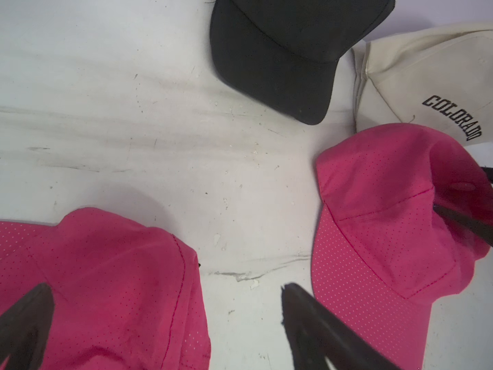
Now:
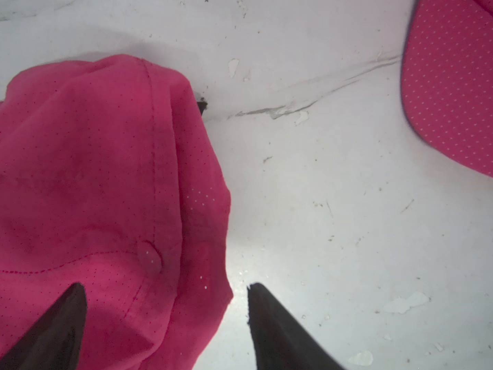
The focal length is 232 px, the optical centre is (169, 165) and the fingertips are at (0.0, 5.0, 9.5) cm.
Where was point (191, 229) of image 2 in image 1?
[182, 369]
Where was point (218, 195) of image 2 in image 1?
[203, 342]
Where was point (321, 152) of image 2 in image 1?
[265, 313]
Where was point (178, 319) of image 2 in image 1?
out of view
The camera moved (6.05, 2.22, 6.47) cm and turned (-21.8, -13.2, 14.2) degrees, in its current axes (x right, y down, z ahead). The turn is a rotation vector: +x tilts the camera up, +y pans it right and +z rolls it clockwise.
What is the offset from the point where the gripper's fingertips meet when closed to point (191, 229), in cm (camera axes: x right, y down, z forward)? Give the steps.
In image 1: (182, 369)
Lens distortion: small
With the camera's turn undone = (182, 369) rotated by (21.8, 13.2, -14.2) degrees = (262, 241)
Disparity in x = 262 - 191 = 71 px
Pixels from centre = 262 - 169 = 93 px
Depth = (focal length * move right - pixels from centre * move ahead) / disparity = (232 * 6.05 - 93 * 6.47) / 71 = (1403.6 - 601.71) / 71 = 801.89 / 71 = 11.3 cm
Right of the camera ≈ 1.1 cm
Down from the camera ≈ 2.9 cm
From the fingertips = (right, down, depth) - fingertips = (1.1, 2.9, 11.3) - (0.0, 5.0, 9.5) = (1.1, -2.1, 1.8) cm
Would the fingertips close on that exact spot? no
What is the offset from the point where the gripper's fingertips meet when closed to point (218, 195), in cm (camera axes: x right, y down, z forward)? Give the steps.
In image 1: (203, 342)
Lens distortion: small
With the camera's turn undone = (203, 342) rotated by (21.8, 13.2, -14.2) degrees = (278, 220)
Disparity in x = 278 - 218 = 60 px
Pixels from centre = 278 - 169 = 109 px
Depth = (focal length * move right - pixels from centre * move ahead) / disparity = (232 * 6.05 - 109 * 6.47) / 60 = (1403.6 - 705.23) / 60 = 698.37 / 60 = 11.6 cm
Right of the camera = (x - centre x) * depth / focal length = (218 - 169) * 11.6 / 232 = 2.4 cm
Down from the camera = (y - centre y) * depth / focal length = (195 - 165) * 11.6 / 232 = 1.5 cm
From the fingertips = (right, down, depth) - fingertips = (2.4, 1.5, 11.6) - (0.0, 5.0, 9.5) = (2.4, -3.5, 2.1) cm
Would the fingertips close on that exact spot? no
